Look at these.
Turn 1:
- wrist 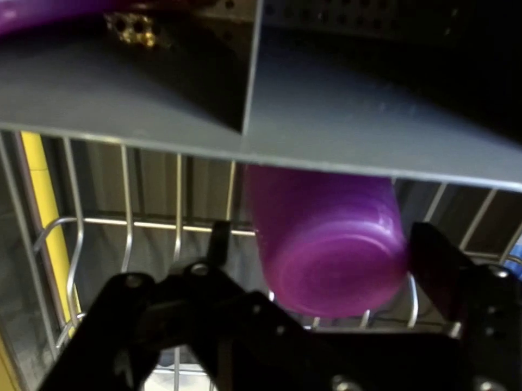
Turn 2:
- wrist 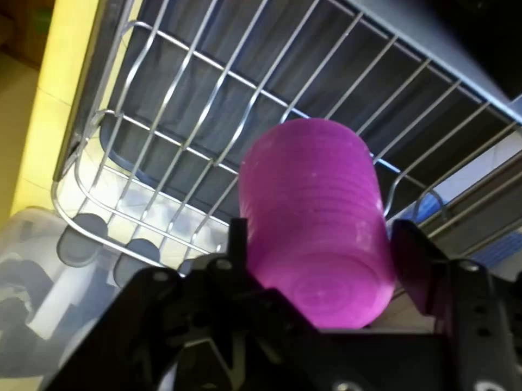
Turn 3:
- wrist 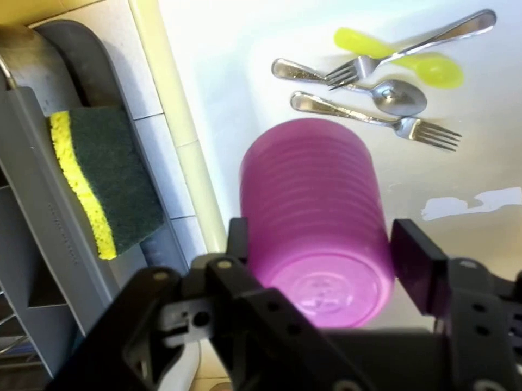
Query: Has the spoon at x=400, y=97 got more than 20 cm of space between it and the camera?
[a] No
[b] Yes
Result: [b]
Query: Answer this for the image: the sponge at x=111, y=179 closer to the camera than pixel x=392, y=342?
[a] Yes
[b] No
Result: [b]
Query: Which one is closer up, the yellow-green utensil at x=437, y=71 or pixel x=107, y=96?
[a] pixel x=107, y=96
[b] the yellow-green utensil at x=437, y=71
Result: [a]
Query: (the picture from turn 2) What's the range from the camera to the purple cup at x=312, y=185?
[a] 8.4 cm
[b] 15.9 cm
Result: [b]
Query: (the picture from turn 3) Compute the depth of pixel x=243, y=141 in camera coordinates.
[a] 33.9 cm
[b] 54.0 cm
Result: [b]
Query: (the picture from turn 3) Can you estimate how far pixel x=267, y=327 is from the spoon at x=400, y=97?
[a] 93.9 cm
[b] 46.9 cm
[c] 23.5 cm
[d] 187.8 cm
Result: [b]
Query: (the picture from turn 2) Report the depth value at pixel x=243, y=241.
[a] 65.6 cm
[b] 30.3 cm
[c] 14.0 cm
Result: [c]
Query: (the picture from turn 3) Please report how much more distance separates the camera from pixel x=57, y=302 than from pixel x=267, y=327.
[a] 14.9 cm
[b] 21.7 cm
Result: [b]
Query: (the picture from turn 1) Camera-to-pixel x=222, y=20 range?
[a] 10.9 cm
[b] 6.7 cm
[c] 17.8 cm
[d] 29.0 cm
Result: [c]
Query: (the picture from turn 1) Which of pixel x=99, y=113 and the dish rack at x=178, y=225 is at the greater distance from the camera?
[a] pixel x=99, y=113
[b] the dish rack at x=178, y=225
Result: [b]
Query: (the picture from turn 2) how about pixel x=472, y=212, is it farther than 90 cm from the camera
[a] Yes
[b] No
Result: [b]
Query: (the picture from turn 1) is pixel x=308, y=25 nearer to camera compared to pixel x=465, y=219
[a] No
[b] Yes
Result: [b]
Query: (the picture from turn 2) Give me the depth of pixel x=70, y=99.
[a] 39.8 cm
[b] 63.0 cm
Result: [a]
